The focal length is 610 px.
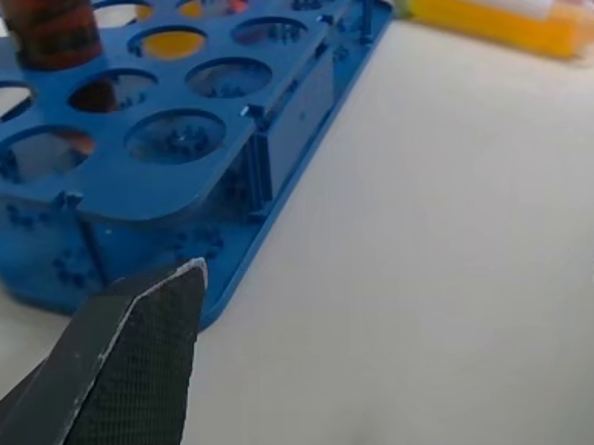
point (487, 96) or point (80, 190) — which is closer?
point (80, 190)

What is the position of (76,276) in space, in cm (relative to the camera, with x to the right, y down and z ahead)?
(-6.7, 1.6, 19.1)

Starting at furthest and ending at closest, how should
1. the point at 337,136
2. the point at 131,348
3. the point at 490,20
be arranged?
the point at 490,20
the point at 337,136
the point at 131,348

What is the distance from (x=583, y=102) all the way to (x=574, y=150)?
0.138 feet

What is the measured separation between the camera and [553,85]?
0.276 m

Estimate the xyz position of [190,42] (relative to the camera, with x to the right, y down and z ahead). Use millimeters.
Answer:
(-39, -67, 230)

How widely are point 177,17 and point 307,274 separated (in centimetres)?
11.6

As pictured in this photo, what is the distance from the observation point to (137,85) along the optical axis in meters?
0.204

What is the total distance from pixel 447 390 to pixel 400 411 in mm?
14

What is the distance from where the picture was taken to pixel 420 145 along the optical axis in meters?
0.242

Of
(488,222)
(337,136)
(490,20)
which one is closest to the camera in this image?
(488,222)

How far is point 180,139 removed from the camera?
18.3 cm

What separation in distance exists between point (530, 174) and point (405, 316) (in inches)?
3.42

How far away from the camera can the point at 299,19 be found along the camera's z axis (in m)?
0.230

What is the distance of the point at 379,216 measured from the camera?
0.694 ft

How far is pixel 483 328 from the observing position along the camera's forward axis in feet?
0.561

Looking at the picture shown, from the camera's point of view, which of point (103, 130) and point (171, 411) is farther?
point (103, 130)

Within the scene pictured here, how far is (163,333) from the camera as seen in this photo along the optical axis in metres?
0.085

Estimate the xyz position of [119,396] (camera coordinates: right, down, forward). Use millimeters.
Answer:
(-20, 19, 69)

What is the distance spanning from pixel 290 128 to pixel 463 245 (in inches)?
2.79

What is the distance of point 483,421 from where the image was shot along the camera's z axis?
0.489 ft

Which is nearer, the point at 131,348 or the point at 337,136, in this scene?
the point at 131,348

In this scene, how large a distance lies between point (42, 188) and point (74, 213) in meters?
0.012
